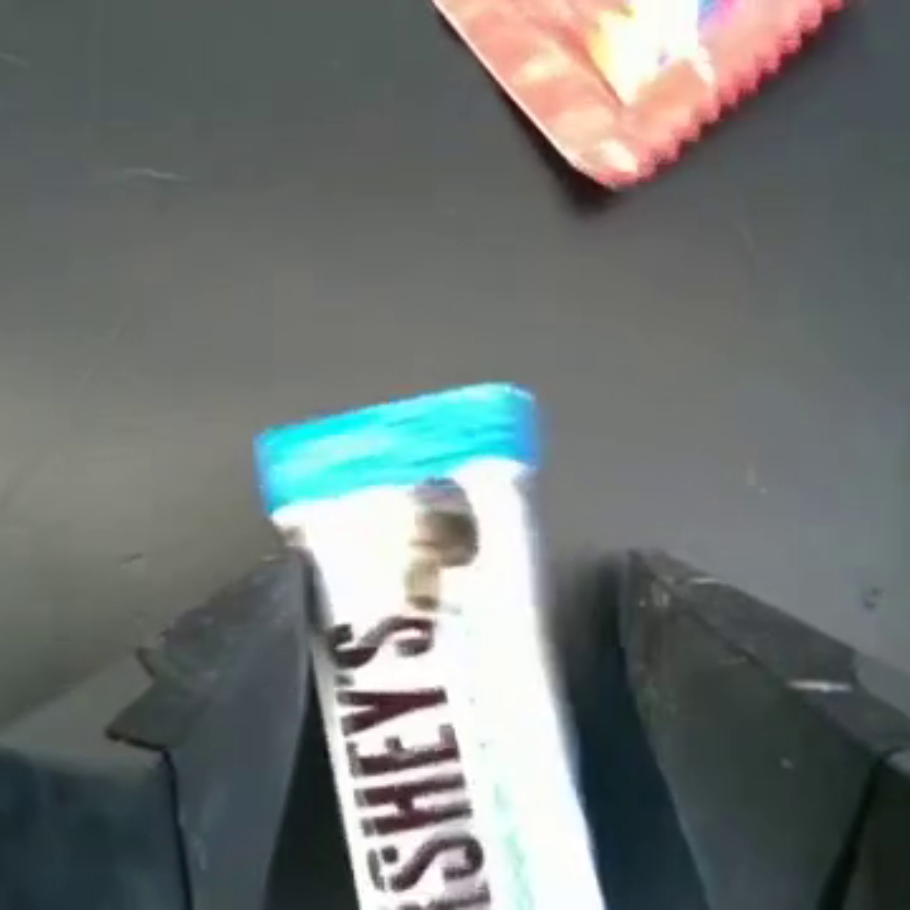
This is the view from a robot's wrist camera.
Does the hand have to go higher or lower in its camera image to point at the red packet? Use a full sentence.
For the jaws to point directly at the red packet, the camera frame direction is up.
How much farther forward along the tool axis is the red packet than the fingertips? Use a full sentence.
The along-axis distance from the fingertips to the red packet works out to 44 millimetres.
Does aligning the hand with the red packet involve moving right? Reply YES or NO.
YES
